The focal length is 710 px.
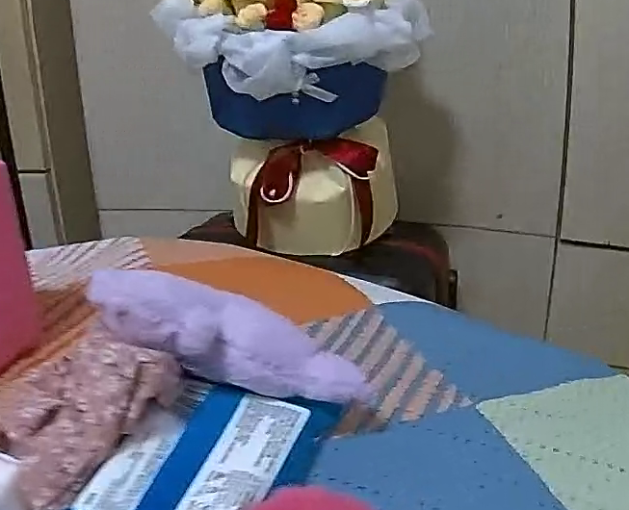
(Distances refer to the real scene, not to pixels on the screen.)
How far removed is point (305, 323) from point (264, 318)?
13.4 cm

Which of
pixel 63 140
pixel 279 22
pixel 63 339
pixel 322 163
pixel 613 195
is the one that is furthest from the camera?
pixel 63 140

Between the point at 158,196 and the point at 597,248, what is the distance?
64.9 centimetres

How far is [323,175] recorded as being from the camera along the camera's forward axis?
79.6cm

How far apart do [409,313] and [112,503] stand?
0.816ft

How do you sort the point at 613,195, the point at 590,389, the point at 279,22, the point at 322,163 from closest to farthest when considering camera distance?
the point at 590,389 → the point at 279,22 → the point at 322,163 → the point at 613,195

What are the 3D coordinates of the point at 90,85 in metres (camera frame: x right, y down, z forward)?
(-0.336, -0.274, 1.053)

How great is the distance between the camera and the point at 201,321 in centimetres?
28.1

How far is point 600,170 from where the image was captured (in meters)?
0.906

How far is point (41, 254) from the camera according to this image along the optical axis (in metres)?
0.554

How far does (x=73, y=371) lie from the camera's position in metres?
0.281

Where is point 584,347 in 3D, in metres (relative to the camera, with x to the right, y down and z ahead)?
(0.398, 0.123, 1.006)

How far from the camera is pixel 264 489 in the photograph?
0.831ft

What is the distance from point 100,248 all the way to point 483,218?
585 millimetres

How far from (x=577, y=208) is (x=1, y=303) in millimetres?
776

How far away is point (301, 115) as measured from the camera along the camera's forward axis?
0.739 metres

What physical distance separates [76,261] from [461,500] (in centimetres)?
36.5

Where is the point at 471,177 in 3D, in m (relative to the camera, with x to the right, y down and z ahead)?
(0.211, -0.110, 0.963)

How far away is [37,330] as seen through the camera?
402 millimetres

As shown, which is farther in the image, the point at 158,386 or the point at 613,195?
the point at 613,195

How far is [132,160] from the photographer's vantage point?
3.559 ft

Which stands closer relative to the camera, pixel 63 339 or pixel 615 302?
pixel 63 339

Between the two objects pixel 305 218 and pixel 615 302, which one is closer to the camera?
pixel 305 218
